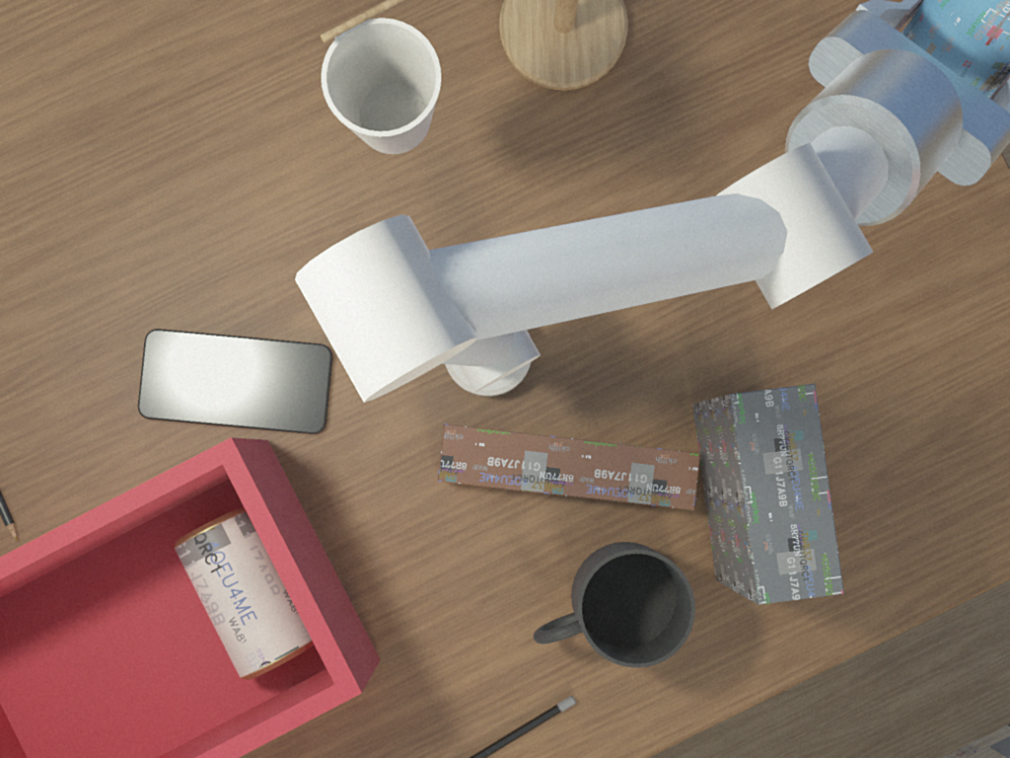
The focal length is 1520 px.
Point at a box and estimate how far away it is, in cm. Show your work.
Location: (569, 467)
Edge pixels: (441, 452), (696, 481)
Size in pixels = √((696 − 441)² + (481 − 452)²) = 257 px
Actual size ≈ 20.2 cm
Depth = focal length × actual size / size in pixels = 1520 × 20.2 / 257 = 119.5 cm
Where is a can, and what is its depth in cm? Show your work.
Location: (243, 594)
Edge pixels: (207, 523), (279, 664)
Size in pixels = √((279 − 207)² + (664 − 523)²) = 158 px
Actual size ≈ 12.1 cm
Depth = focal length × actual size / size in pixels = 1520 × 12.1 / 158 = 116.4 cm
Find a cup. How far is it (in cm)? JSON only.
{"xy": [383, 83], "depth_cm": 103.6}
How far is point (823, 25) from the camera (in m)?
1.251
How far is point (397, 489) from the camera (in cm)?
123.1
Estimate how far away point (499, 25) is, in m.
1.239
